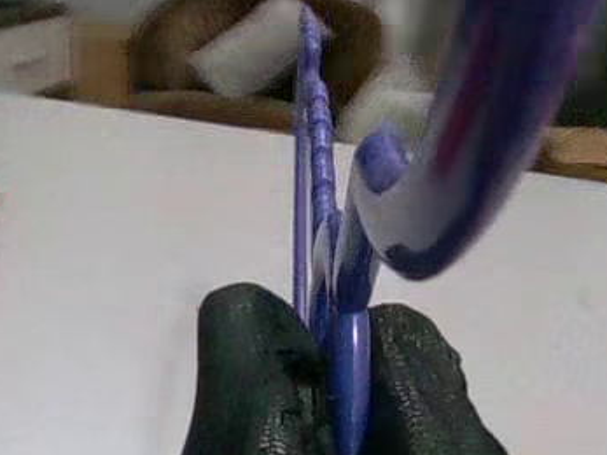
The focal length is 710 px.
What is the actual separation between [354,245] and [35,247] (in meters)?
0.404

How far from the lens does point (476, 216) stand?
6.7cm

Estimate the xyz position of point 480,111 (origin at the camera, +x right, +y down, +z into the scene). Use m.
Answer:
(0.016, -0.010, 0.066)

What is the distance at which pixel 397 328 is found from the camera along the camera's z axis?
8.1 cm

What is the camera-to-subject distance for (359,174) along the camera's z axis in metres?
0.073

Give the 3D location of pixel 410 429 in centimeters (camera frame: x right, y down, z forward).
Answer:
(1.0, 1.9, 6.7)

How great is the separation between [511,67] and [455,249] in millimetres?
17

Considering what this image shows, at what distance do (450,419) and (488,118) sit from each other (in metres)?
0.029

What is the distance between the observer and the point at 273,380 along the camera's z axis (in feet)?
0.229

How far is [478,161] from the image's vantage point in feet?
0.215

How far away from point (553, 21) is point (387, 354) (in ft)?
0.120

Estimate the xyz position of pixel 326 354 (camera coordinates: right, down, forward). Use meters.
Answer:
(0.002, 0.014, 0.078)

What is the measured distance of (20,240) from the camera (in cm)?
44.8

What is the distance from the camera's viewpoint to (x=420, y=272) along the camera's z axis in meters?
0.067

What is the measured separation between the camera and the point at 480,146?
65mm

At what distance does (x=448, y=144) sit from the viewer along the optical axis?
66 mm
